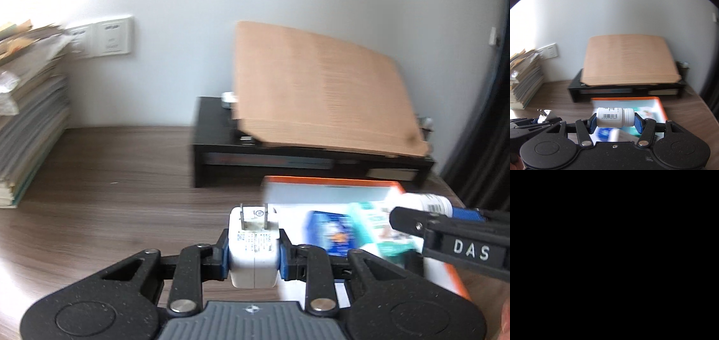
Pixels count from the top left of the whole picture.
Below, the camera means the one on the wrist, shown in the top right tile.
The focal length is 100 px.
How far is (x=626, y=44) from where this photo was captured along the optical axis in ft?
1.270

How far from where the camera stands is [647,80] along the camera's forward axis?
0.315 metres

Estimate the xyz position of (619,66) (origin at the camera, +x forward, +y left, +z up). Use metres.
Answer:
(0.353, -0.015, 0.093)

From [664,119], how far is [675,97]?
191 mm

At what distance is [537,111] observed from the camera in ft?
1.114

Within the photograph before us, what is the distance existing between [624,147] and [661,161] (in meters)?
0.025

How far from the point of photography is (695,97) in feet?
1.182

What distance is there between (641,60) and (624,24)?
20.6cm

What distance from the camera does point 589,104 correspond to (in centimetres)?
37.1

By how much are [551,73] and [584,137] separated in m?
0.634

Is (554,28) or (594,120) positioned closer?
(594,120)

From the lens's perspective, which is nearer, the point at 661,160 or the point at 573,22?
the point at 661,160

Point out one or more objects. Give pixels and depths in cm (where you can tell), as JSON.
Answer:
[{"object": "tilted cardboard sheet", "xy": [627, 58], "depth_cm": 36.4}, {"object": "adapter", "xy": [546, 114], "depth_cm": 14.7}, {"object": "orange-rimmed tray", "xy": [662, 106]}, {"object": "black desk riser", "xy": [614, 90]}, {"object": "white pill bottle", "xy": [615, 117], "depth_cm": 12.0}]

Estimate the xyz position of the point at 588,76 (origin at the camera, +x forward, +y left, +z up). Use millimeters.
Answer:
(347, 98, 56)

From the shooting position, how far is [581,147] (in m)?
0.052

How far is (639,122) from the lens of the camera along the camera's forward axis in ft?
0.335

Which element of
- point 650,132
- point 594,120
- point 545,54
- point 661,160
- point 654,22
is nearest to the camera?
point 661,160

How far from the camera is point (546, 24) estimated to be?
350mm
